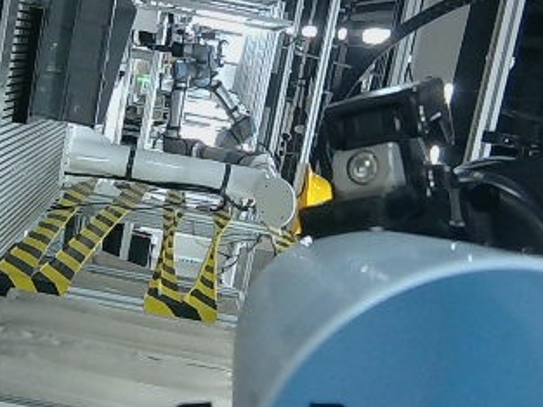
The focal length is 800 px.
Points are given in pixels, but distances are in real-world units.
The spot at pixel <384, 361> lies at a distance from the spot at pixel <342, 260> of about 41mm.
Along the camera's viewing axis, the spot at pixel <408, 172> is 223mm out.
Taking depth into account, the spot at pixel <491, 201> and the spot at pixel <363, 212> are 88mm apart.
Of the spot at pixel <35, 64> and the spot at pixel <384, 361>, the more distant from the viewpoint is the spot at pixel <35, 64>.
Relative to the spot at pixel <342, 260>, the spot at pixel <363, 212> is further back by 30mm.
